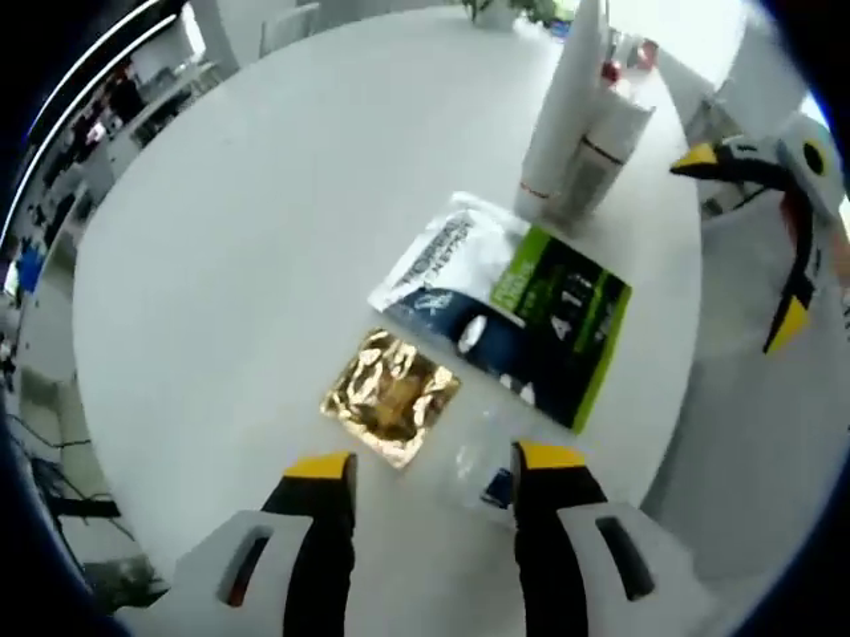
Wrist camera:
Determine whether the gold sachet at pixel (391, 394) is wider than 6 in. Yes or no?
No.

